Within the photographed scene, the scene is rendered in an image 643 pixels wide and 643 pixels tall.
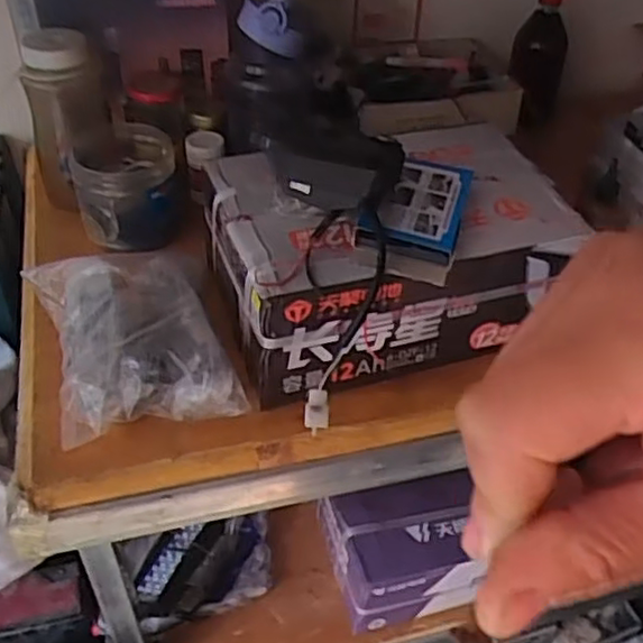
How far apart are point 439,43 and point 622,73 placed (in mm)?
313

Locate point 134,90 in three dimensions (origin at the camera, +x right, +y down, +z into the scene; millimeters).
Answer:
(-206, -254, 807)

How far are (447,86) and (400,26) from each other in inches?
4.72

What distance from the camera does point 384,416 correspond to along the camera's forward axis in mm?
642

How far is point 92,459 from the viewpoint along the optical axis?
57.9cm

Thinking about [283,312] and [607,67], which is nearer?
[283,312]

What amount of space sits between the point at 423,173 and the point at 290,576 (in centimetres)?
66.0

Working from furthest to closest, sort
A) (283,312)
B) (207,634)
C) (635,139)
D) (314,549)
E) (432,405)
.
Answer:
(314,549), (207,634), (635,139), (432,405), (283,312)

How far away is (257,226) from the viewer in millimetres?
608

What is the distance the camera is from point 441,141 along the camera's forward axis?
0.738 m

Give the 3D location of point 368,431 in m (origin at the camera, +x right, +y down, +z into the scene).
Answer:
(0.041, 0.095, 0.635)

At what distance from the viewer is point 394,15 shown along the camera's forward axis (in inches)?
40.33

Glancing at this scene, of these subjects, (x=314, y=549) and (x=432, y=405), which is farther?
(x=314, y=549)

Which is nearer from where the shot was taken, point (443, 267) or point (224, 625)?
point (443, 267)

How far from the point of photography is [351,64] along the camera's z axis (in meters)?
0.973

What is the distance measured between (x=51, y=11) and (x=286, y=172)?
42.5cm

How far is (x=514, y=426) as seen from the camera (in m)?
0.155

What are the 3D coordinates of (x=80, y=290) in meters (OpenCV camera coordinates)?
(-0.214, -0.028, 0.653)

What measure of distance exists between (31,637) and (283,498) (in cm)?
46.4

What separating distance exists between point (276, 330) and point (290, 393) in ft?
0.249

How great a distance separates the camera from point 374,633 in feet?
3.145

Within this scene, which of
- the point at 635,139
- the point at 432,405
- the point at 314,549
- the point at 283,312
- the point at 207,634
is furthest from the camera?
the point at 314,549

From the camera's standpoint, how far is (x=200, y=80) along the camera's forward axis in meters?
0.841
